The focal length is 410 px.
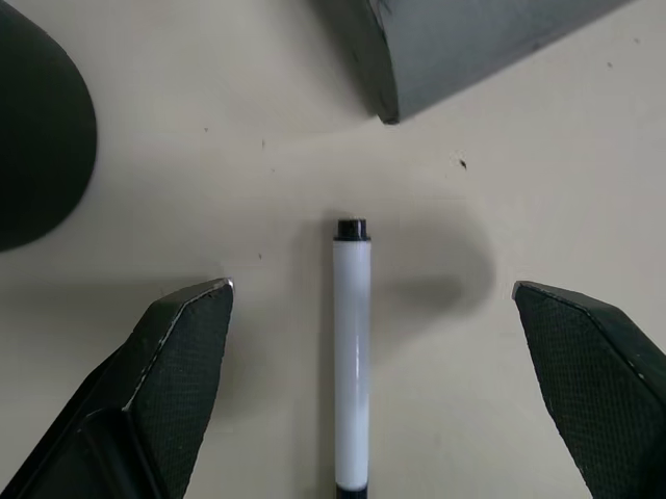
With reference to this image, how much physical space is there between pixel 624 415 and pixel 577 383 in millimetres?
12

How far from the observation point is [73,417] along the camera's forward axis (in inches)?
2.25

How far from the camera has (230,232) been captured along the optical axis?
108mm

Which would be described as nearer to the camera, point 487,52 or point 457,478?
point 487,52

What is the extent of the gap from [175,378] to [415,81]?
77 millimetres

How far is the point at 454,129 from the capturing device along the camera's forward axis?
10.7 cm

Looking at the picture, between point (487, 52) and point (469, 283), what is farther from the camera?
point (469, 283)

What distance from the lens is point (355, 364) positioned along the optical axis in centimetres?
10.4

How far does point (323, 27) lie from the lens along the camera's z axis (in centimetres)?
10.2

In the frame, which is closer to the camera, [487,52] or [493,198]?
[487,52]

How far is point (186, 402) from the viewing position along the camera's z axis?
2.86 inches

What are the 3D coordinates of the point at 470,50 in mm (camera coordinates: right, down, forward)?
(29, -44, 87)

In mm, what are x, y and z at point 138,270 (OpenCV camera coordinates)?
(-51, 4, 106)

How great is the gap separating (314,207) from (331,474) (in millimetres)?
74

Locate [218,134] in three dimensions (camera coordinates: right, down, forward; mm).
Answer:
(-30, -31, 105)

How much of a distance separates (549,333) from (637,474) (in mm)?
29

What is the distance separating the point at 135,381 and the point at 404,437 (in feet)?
0.26

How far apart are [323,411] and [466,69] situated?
0.306ft

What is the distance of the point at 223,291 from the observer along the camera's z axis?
9.1 centimetres

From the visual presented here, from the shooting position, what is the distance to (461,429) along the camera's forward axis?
0.11 m

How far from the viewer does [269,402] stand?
0.11 metres
